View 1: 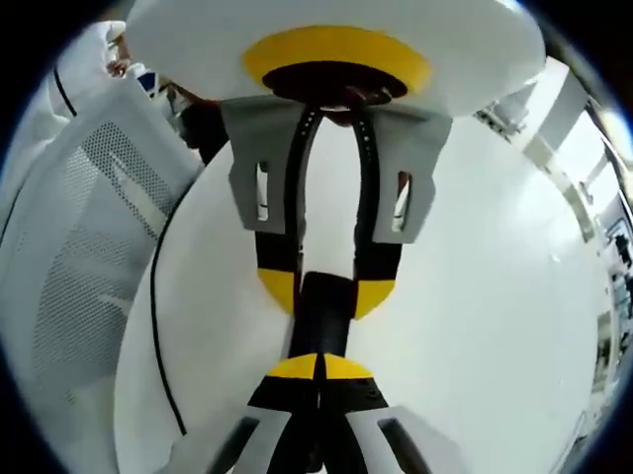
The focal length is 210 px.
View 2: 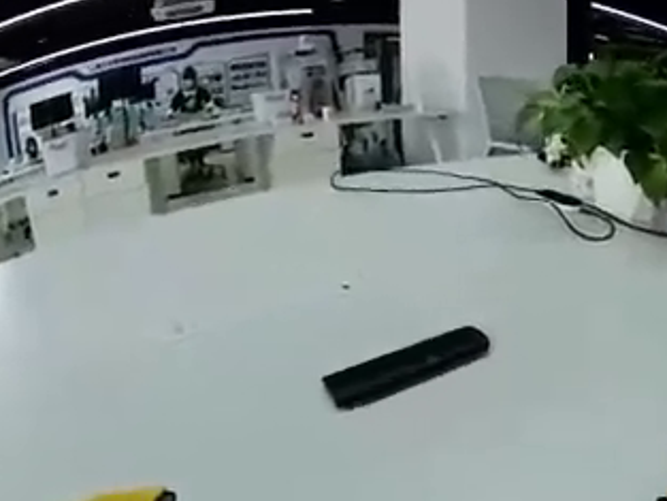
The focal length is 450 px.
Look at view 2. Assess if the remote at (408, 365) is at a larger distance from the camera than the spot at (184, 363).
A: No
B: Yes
A
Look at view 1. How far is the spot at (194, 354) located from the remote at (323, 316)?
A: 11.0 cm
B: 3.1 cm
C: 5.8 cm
A
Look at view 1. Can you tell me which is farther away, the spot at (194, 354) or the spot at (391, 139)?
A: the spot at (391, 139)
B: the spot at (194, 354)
B
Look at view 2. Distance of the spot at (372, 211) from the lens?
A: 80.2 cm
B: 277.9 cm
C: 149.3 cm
A
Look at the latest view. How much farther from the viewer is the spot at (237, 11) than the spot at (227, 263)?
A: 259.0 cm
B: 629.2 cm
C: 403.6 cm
C
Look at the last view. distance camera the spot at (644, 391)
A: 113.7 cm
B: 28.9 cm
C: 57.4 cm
B
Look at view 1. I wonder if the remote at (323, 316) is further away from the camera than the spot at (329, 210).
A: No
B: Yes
A
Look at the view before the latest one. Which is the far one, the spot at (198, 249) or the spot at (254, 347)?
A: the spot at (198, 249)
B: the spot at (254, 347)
A
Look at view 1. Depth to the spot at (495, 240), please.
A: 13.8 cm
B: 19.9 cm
B
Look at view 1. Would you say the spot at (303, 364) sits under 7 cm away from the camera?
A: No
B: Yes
A
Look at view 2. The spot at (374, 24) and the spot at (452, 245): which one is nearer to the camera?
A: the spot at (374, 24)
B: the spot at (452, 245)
B
